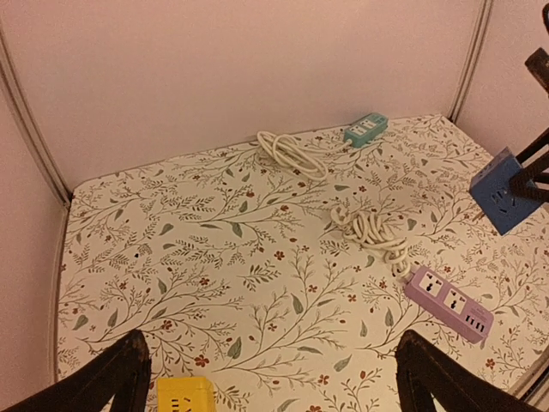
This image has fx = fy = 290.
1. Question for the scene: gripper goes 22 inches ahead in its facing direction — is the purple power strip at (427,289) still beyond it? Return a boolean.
False
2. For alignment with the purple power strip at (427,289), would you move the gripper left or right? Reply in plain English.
Right.
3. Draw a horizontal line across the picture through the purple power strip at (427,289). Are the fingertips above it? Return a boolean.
False.
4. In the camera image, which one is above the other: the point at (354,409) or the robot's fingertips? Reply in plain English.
The robot's fingertips appear above the point at (354,409) in the camera image.
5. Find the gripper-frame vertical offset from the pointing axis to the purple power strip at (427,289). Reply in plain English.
Move the gripper 7.8 inches down.
